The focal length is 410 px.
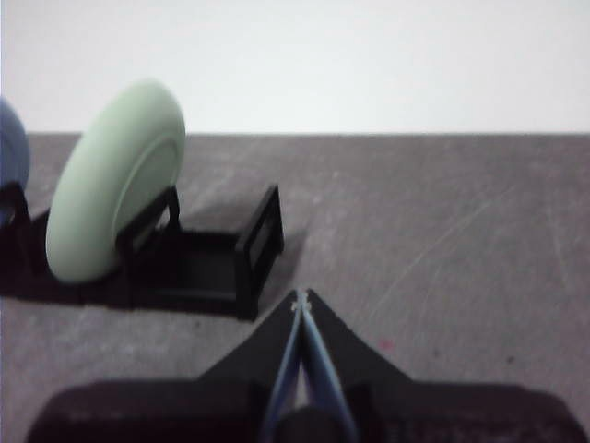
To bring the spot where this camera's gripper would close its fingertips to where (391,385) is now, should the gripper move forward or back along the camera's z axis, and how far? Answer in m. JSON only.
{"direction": "back", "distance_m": 0.075}

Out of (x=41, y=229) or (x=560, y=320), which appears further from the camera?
(x=41, y=229)

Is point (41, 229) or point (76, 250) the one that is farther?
point (41, 229)

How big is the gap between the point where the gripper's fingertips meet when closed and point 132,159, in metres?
0.24

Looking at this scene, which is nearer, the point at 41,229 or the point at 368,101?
the point at 41,229

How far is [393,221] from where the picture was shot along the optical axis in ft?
1.63

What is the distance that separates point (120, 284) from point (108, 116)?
0.15 metres

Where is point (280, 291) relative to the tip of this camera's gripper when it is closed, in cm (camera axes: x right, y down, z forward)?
(-2.0, 4.2, 26.2)

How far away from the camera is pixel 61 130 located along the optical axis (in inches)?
35.44

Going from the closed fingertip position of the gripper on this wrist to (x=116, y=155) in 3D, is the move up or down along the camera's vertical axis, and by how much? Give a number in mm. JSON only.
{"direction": "up", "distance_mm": 73}

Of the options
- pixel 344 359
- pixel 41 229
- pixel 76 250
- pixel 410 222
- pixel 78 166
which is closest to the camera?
pixel 344 359

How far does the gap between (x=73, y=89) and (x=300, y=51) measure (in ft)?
1.56

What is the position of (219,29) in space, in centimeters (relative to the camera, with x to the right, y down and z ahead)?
(-14.8, -34.4, 75.1)

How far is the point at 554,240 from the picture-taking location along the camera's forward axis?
0.44 m

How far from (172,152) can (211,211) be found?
0.16m

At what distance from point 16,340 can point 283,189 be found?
0.35 m

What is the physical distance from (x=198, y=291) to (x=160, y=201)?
0.322ft

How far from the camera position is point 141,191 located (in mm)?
365

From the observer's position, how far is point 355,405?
6.6 centimetres

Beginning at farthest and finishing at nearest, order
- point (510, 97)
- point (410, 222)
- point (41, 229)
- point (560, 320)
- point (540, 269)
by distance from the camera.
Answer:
point (510, 97) → point (410, 222) → point (540, 269) → point (41, 229) → point (560, 320)

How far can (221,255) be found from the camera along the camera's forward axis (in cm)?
44.5

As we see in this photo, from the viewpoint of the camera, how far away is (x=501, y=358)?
31.2cm

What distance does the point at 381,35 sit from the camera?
71.3cm

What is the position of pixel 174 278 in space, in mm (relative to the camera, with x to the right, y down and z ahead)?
(-126, 57, 412)

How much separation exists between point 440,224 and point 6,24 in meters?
0.90

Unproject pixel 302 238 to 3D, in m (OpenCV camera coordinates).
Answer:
(0.001, 0.021, 0.475)

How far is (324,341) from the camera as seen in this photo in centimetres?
9.5
